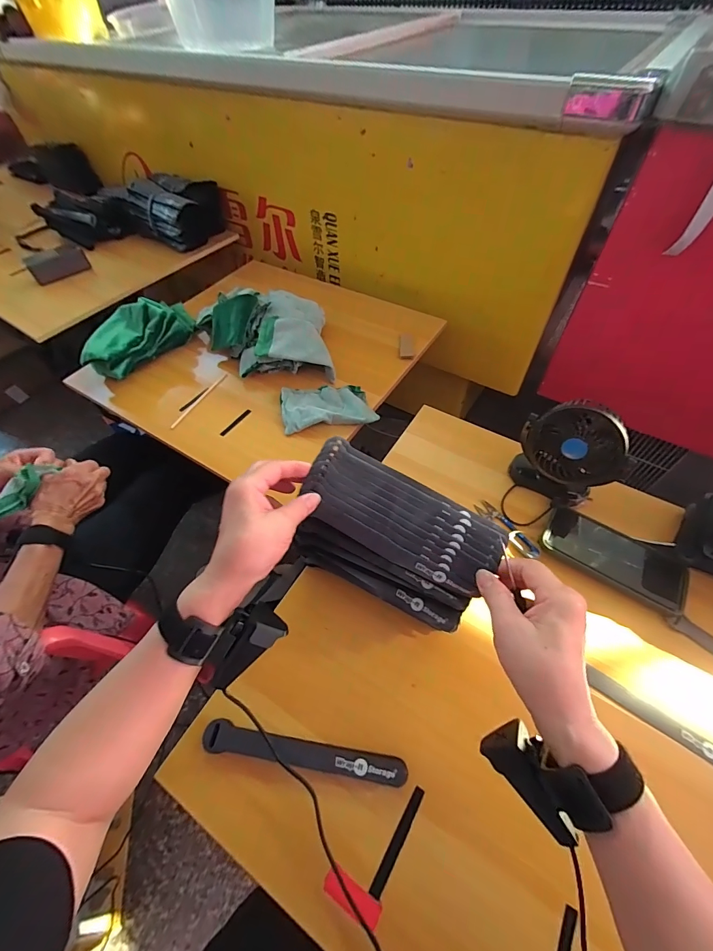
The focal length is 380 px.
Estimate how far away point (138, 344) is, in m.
0.75
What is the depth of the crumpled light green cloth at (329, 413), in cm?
69.6
